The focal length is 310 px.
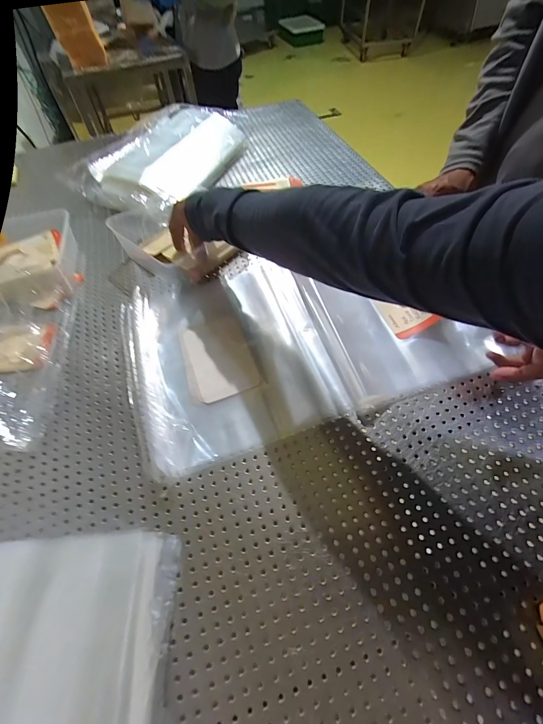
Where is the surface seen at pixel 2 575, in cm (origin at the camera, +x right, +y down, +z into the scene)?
(-26.4, 21.0, 30.7)

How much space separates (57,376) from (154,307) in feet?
0.573

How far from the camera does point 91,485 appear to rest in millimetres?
376

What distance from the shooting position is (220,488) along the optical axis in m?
0.374

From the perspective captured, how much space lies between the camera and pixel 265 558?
13.07 inches

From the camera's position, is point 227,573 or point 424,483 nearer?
point 227,573

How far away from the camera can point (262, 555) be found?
332 millimetres

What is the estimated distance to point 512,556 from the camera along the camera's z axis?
12.56 inches

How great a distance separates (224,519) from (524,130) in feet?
2.003

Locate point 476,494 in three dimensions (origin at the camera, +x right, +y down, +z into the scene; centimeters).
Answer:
(23.1, 15.0, 35.2)

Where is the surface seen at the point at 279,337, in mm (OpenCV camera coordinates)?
(13, -39, 488)

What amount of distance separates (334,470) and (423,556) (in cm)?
12.1

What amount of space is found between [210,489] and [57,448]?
0.672 feet

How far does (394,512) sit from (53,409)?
0.452 meters

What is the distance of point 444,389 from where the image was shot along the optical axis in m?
0.424

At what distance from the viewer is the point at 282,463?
1.270 ft

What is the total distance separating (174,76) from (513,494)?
177.2cm

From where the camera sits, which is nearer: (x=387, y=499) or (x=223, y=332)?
(x=387, y=499)

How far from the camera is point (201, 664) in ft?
0.951

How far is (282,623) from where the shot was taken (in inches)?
11.94

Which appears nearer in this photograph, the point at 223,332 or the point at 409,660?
the point at 409,660
